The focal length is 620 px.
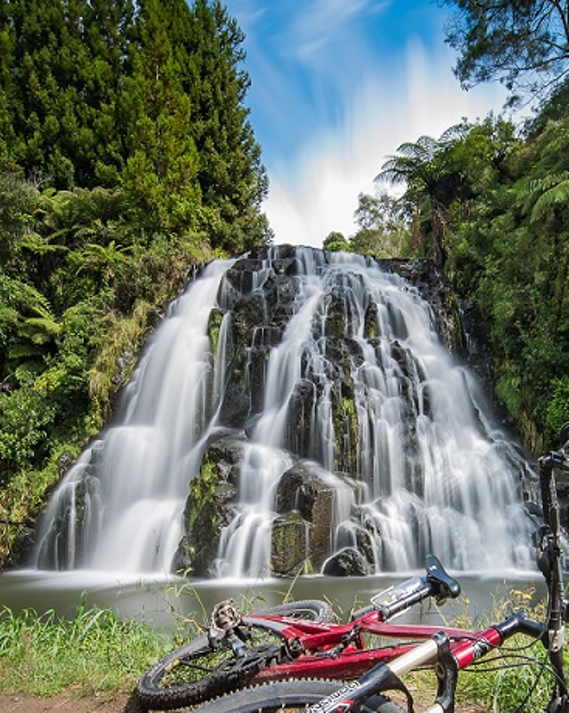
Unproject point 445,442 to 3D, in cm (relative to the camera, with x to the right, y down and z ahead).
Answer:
(339, 183, 1269)

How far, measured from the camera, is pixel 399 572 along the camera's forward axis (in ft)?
33.2

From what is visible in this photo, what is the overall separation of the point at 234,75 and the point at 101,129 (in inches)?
283

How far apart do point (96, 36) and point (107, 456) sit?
68.5 feet

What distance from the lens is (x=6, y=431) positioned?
14.8m

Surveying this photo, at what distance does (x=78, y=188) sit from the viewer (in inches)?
933

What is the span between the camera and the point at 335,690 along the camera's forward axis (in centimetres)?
193

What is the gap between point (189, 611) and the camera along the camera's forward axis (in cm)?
781

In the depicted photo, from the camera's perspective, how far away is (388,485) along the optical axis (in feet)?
38.8

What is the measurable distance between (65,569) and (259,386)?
5.55 m

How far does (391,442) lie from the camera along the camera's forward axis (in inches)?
486

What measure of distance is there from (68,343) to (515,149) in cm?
1515

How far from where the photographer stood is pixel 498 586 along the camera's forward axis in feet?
27.7

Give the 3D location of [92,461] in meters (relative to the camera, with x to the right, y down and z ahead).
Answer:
(-4.29, 2.41, 14.03)

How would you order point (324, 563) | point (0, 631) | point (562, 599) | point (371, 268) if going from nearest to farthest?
point (562, 599) < point (0, 631) < point (324, 563) < point (371, 268)

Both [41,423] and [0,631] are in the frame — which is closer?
[0,631]

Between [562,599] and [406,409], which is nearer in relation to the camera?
[562,599]

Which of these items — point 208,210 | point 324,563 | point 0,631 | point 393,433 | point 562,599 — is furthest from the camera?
point 208,210

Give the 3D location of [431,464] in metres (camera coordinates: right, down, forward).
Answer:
(2.98, 2.20, 12.17)

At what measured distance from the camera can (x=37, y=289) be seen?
19.9m

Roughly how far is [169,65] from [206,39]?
3989 millimetres

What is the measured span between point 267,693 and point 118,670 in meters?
2.15
